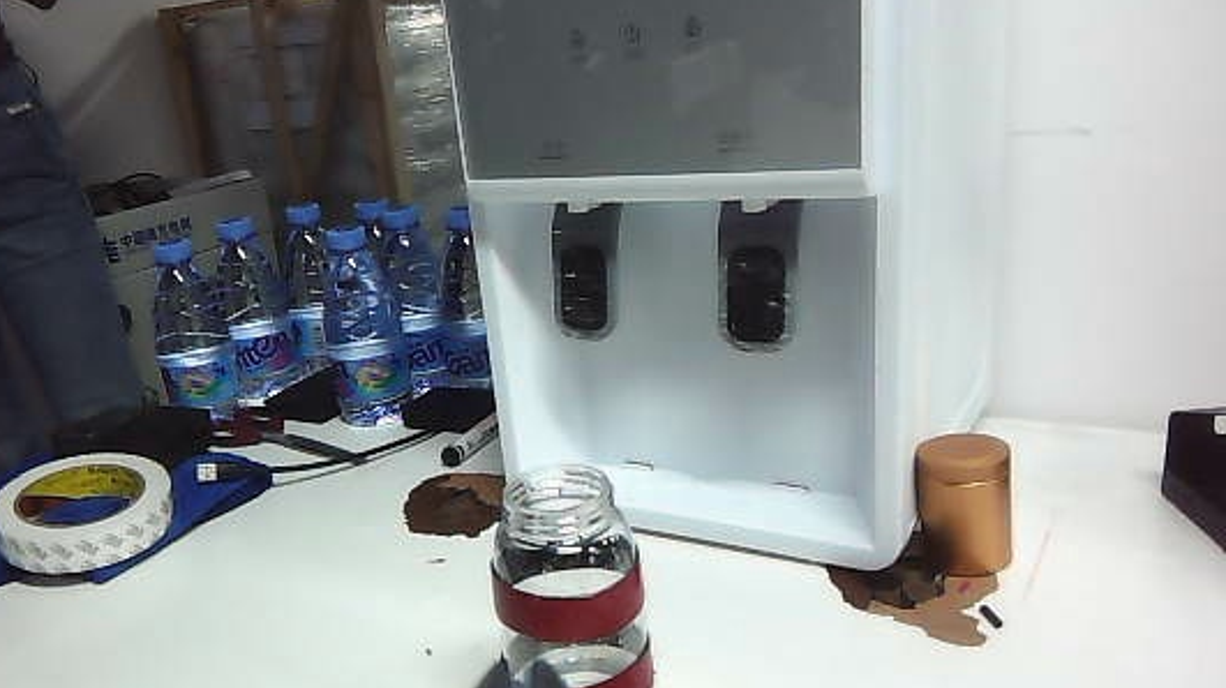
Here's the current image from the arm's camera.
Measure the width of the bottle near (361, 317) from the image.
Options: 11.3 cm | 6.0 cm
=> 6.0 cm
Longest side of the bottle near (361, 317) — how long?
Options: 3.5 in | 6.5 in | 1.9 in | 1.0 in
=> 6.5 in
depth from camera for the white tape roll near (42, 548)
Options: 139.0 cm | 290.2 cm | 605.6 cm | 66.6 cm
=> 66.6 cm
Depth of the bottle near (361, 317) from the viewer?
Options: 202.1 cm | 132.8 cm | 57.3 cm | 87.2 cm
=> 87.2 cm
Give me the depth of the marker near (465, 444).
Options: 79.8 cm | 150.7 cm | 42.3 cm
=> 79.8 cm
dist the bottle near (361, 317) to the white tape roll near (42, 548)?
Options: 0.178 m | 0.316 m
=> 0.316 m
